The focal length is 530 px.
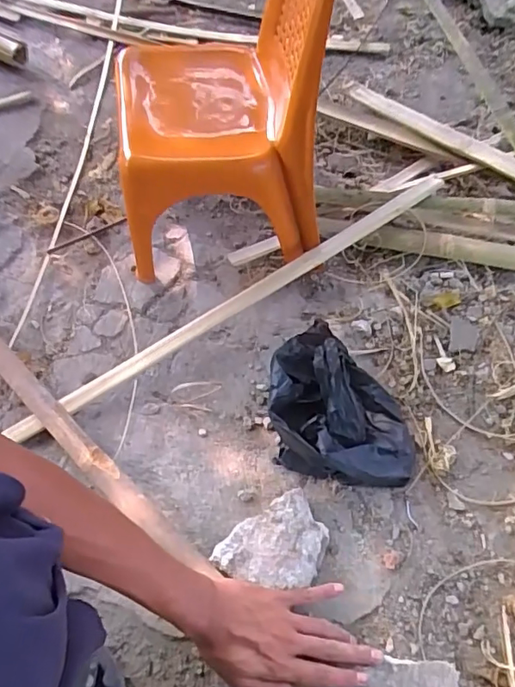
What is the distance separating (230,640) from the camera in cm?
53.8

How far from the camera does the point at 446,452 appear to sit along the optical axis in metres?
0.710

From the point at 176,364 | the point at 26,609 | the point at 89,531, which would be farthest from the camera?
the point at 176,364

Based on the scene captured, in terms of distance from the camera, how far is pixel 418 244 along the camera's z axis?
851 mm

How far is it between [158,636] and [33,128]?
38.89 inches

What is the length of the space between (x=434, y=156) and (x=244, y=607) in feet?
2.595

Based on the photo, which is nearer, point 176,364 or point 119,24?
point 176,364

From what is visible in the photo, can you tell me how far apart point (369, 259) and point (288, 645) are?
0.576 metres

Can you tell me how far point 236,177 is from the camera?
0.743 metres

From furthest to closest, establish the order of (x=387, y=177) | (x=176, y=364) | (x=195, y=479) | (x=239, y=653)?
1. (x=387, y=177)
2. (x=176, y=364)
3. (x=195, y=479)
4. (x=239, y=653)

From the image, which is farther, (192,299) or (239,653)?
(192,299)

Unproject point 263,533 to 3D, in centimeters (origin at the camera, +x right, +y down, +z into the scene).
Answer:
(0.6, 22.5, 62.7)

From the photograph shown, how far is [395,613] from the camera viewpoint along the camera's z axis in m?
0.631

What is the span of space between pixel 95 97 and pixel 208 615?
1.068 meters

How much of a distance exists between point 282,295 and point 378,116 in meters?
0.399

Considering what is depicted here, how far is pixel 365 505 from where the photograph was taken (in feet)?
2.261

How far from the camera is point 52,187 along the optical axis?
1.019 m

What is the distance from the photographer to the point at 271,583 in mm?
598

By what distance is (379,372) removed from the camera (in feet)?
2.556

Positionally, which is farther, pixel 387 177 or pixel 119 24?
pixel 119 24

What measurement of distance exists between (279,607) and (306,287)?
1.585ft

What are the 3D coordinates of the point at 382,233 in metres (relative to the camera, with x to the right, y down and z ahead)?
(0.205, -0.181, 0.866)

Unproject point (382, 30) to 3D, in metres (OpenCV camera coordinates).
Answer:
(0.273, -0.682, 1.151)
